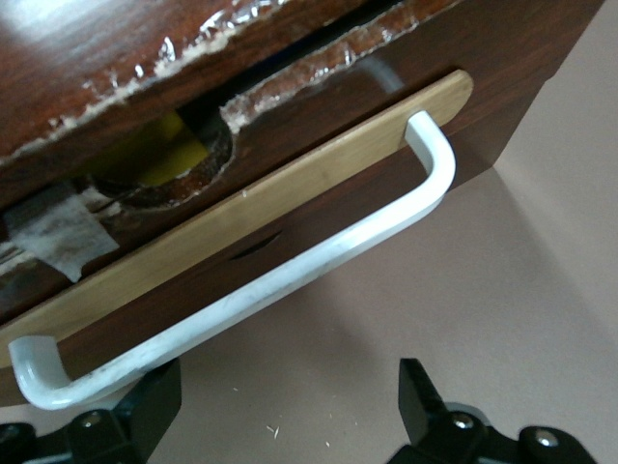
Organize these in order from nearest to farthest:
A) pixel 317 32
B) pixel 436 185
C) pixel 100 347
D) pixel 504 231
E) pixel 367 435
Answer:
pixel 317 32 < pixel 436 185 < pixel 100 347 < pixel 367 435 < pixel 504 231

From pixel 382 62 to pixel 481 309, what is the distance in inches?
7.75

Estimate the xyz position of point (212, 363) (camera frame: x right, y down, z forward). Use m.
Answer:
(-0.072, 0.093, 0.271)

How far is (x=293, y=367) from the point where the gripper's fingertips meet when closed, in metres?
0.101

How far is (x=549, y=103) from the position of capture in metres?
0.293

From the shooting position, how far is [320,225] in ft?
0.698

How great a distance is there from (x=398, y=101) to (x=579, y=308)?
0.668ft

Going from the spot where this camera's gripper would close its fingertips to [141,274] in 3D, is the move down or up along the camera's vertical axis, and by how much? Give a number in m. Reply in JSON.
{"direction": "up", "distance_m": 0.048}

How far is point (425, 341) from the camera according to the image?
0.830 feet

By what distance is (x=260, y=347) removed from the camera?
270mm

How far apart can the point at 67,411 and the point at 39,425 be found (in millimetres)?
22

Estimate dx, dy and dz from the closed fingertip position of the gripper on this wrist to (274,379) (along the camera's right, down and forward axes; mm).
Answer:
(-16, 38, 97)

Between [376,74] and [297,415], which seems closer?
[376,74]

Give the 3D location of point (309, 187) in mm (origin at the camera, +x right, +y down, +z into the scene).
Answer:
(-1, -20, 151)

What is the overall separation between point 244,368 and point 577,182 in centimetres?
27.7

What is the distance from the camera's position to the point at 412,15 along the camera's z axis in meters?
0.106

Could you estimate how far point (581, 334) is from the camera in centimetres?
23.9

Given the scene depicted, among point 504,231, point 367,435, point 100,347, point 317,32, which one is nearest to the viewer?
point 317,32

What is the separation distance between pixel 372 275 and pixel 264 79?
0.631 feet

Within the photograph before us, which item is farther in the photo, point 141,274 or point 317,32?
point 141,274

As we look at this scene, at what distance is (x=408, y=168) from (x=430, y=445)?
152 mm

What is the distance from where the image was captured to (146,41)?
0.086 m

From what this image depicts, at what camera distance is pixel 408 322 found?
0.259 meters

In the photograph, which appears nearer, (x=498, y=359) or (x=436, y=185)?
(x=436, y=185)

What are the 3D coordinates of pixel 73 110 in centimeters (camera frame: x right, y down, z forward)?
(-5.4, -2.8, 8.4)

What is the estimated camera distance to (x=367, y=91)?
0.407 ft

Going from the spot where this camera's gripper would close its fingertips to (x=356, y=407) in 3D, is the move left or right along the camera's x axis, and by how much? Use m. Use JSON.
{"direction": "right", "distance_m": 0.040}
